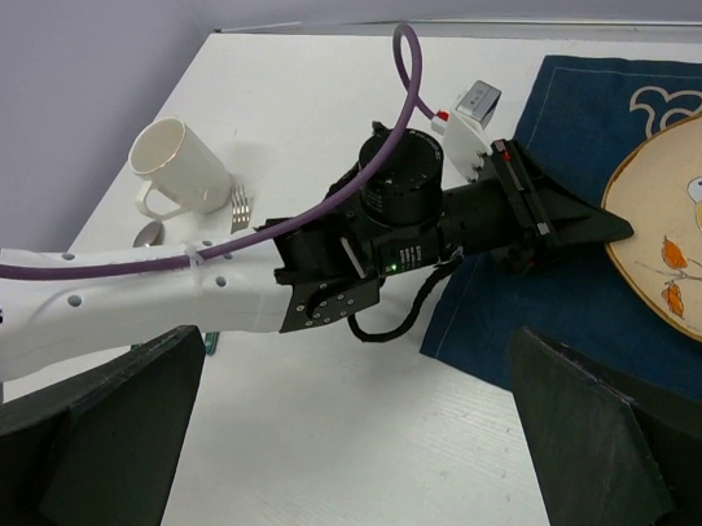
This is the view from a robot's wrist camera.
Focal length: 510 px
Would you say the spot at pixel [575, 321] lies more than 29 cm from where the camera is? Yep
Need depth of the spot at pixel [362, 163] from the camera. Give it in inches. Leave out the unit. 13.2
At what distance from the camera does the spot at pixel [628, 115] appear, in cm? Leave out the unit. 49.4
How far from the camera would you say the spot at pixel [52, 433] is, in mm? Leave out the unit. 78
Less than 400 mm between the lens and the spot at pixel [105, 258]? Yep
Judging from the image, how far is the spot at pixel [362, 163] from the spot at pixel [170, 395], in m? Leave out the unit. 0.237
